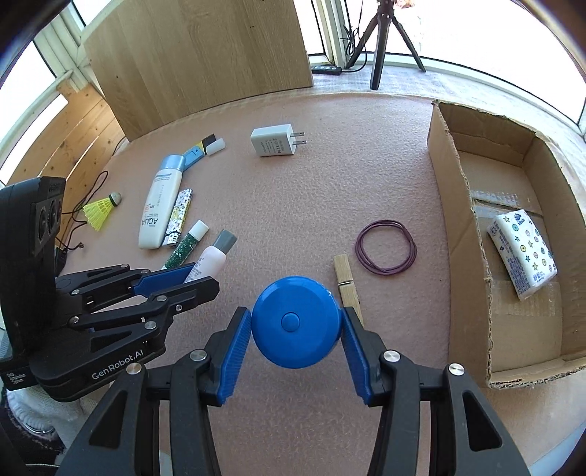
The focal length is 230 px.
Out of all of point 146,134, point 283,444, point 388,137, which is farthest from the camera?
point 146,134

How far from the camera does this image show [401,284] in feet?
0.542

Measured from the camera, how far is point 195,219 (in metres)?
0.249

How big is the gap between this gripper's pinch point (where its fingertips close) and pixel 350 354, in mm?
45

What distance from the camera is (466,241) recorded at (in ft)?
0.403

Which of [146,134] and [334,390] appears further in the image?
[146,134]

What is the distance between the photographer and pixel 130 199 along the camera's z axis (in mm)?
323

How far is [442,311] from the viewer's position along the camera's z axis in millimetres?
147

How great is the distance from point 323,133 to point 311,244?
0.162 meters

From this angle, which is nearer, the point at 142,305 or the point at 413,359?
the point at 142,305

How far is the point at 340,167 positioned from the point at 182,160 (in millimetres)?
223

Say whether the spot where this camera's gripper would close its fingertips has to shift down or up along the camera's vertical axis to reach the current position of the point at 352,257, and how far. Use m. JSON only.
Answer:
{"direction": "up", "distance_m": 0.034}

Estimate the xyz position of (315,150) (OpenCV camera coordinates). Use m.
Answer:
(0.025, -0.124, 0.250)

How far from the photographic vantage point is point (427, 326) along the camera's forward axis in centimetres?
14.6

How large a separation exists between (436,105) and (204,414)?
0.280m

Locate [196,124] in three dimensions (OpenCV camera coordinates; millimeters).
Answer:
(-199, -266, 376)

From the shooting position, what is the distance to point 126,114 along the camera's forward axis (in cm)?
40.3

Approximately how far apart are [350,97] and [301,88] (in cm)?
11.3

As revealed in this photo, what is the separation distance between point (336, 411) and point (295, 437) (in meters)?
0.040

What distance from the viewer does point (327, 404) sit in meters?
0.141

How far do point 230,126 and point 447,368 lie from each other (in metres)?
0.405

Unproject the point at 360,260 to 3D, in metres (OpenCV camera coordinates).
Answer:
(0.054, 0.005, 0.180)

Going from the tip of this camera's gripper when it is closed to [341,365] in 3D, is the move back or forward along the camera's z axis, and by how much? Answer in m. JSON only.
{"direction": "forward", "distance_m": 0.022}

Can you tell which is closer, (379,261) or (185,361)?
(185,361)

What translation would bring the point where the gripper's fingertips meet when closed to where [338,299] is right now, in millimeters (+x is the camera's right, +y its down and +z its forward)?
(34, -1, 44)

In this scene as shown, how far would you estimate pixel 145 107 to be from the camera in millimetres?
390

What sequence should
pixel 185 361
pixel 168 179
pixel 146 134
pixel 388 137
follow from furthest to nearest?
pixel 146 134 → pixel 168 179 → pixel 388 137 → pixel 185 361
